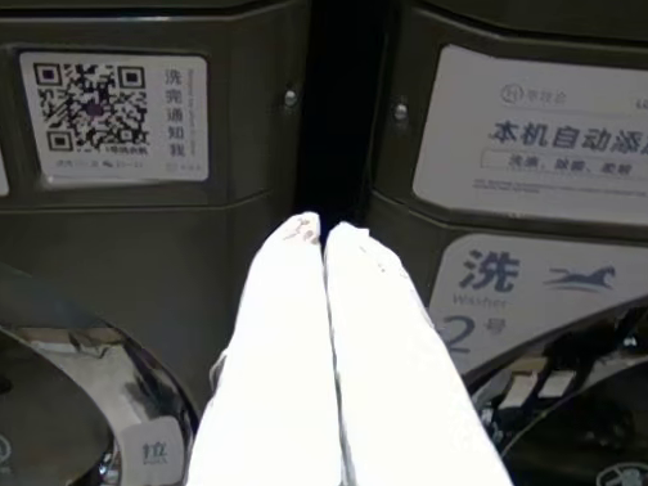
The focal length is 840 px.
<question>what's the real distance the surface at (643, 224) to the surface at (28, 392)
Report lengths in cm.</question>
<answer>The surface at (643, 224) and the surface at (28, 392) are 46 cm apart.</answer>
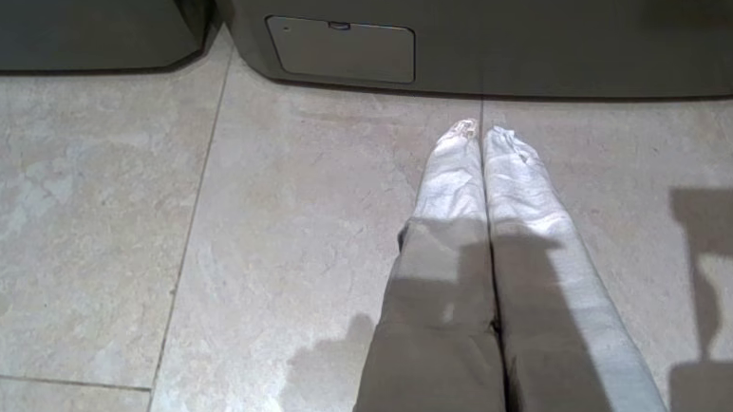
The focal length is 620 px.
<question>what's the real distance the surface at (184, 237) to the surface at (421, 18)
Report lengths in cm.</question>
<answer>The surface at (184, 237) and the surface at (421, 18) are 37 cm apart.</answer>
